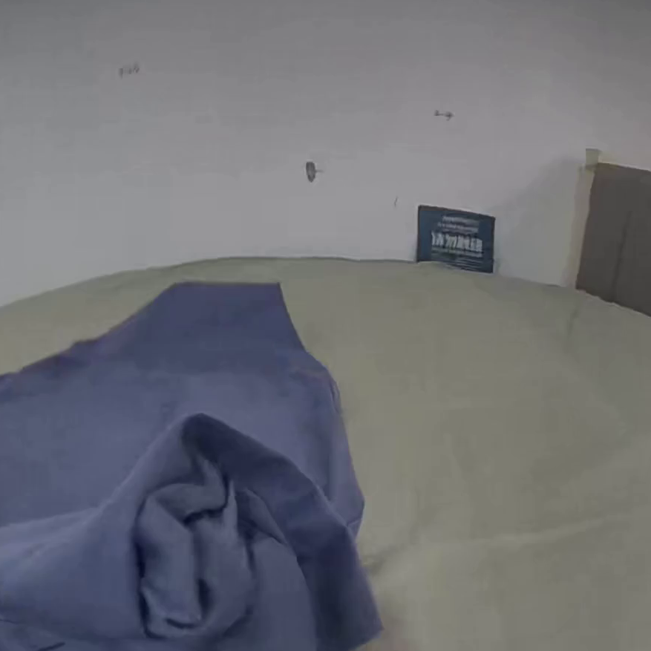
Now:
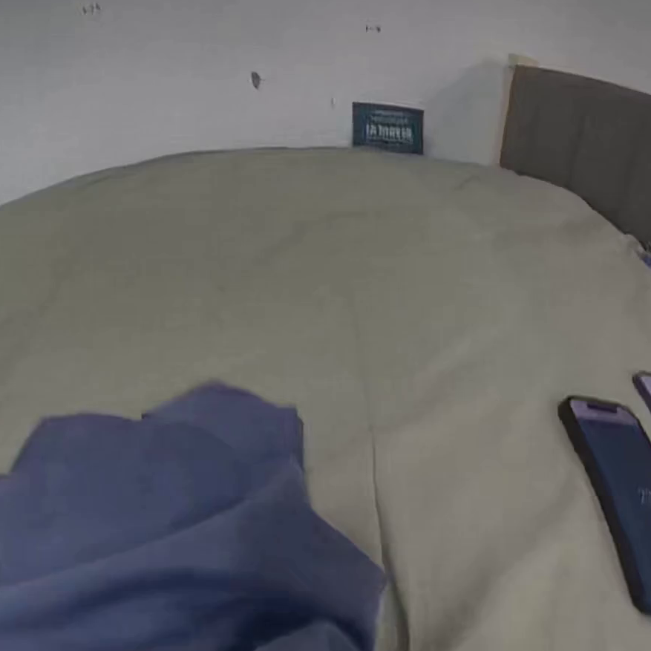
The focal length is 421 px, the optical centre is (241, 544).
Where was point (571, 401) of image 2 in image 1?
out of view
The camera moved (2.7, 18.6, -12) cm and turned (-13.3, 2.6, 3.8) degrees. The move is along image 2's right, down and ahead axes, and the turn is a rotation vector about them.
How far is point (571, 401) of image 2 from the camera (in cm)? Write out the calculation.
Same point in image 1: out of view, so can't triangulate
Estimated depth: about 21.0 cm
